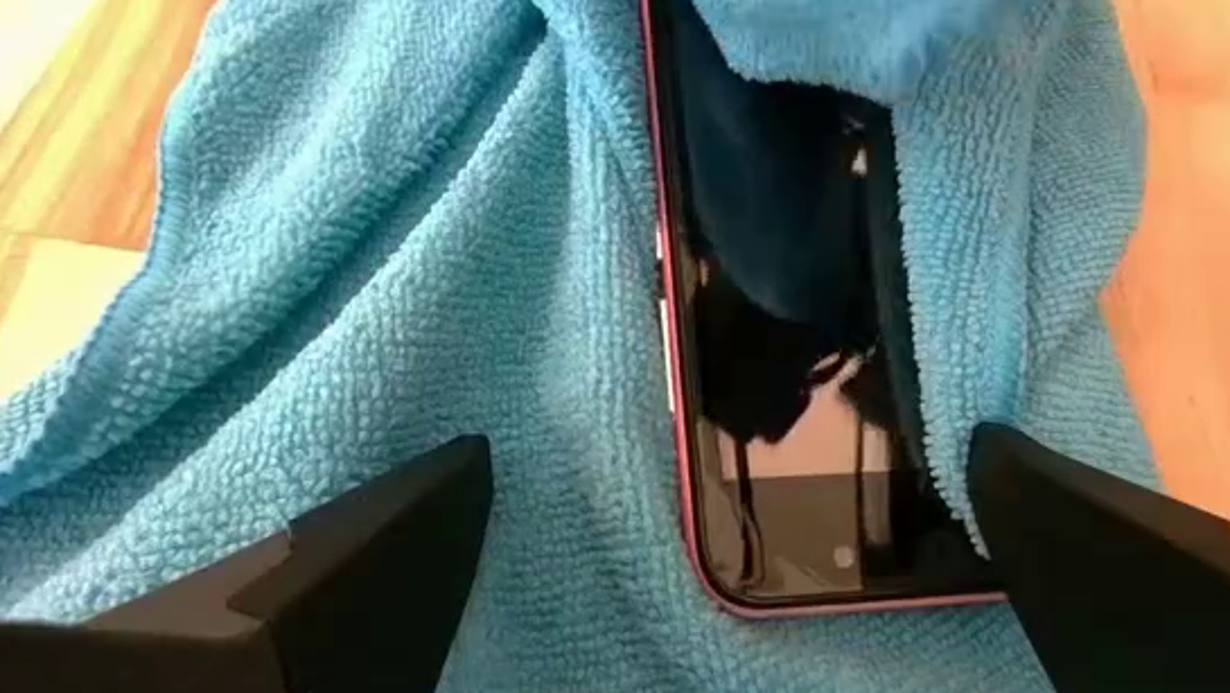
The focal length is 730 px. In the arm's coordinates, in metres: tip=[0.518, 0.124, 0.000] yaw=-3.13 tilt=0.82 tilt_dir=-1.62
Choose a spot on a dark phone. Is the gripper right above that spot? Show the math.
Dark phone: at (784, 378)
Spot straight below the gripper: (732, 466)
Error right in the picture ≈ 0.008 m
Error up in the picture ≈ 0.013 m
Picture right, in the arm's axes = (cos(yaw), sin(yaw)) = (cos(-3.13), sin(-3.13)) = (-1.000, -0.012)
Picture up, in the arm's axes = (-sin(yaw), cos(yaw)) = (0.012, -1.000)
Move = error right × picture right + error up × picture up = 0.008 × (-1.000, -0.012) + 0.013 × (0.012, -1.000) = (-0.008, -0.013) m
New position = tip + move = (0.518, 0.124) + (-0.008, -0.013) = (0.510, 0.111) m
Length of the move = √((-0.008)² + (-0.013)²) = 0.015 m
Lined up (within 0.02 m)? 0.015 < 0.02, so yes
